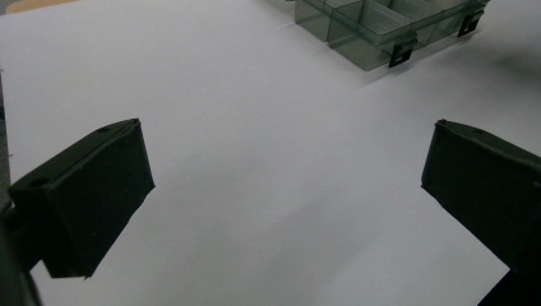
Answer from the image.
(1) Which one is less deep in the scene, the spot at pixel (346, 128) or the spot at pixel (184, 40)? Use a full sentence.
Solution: Of the spot at pixel (346, 128) and the spot at pixel (184, 40), the camera is closer to the spot at pixel (346, 128).
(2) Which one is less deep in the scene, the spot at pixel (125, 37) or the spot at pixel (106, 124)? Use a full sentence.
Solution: Of the spot at pixel (125, 37) and the spot at pixel (106, 124), the camera is closer to the spot at pixel (106, 124).
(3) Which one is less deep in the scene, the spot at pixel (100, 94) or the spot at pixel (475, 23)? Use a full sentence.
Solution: Of the spot at pixel (100, 94) and the spot at pixel (475, 23), the camera is closer to the spot at pixel (100, 94).
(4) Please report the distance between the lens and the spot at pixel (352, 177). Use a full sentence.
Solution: The spot at pixel (352, 177) sits 7.8 in from the camera.
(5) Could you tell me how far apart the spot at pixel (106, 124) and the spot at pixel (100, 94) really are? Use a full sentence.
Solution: The straight-line distance between the spot at pixel (106, 124) and the spot at pixel (100, 94) is 1.6 in.
